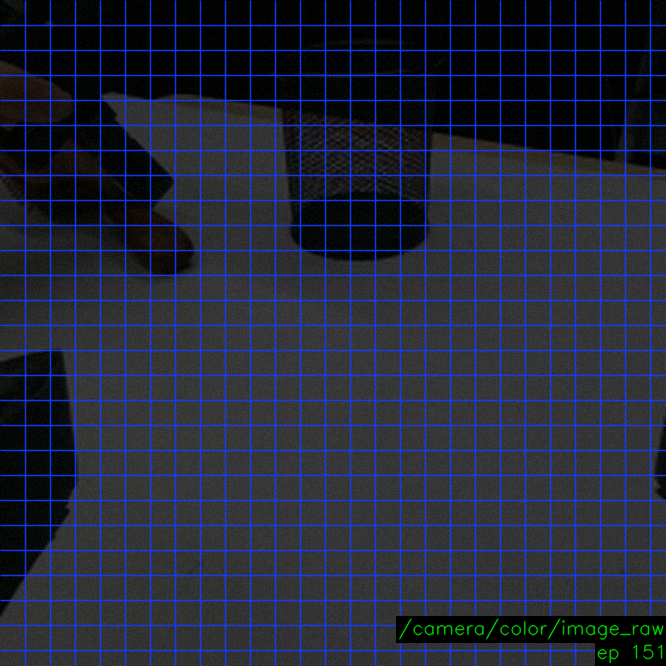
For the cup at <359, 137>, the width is 7.6 centimeters.
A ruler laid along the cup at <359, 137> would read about 12.5 centimeters.
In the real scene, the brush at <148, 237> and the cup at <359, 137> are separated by 12.7 centimeters, point to point.
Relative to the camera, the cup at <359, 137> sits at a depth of 29.5 centimeters.
